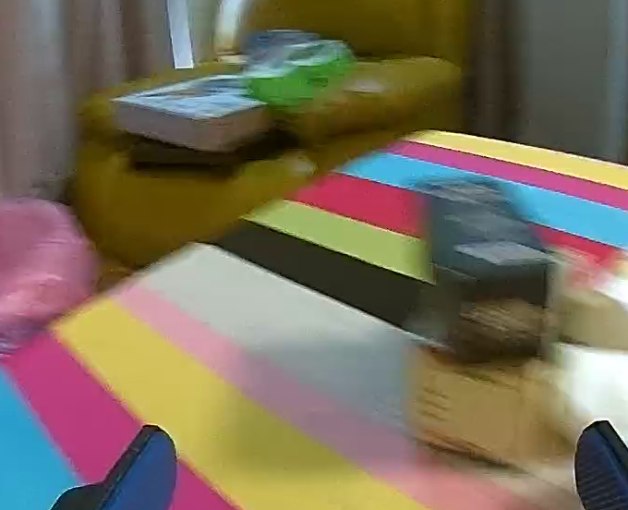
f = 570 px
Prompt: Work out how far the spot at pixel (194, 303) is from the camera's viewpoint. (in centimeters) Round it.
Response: 35cm

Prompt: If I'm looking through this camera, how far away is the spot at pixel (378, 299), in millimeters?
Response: 326mm

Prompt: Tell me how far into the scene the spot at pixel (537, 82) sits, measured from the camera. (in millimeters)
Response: 1507mm

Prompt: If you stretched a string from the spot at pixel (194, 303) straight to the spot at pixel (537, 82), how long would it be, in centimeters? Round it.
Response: 146cm

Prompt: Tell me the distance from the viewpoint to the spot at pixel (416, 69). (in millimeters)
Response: 1238mm

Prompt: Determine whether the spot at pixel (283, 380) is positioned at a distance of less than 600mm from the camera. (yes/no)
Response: Yes

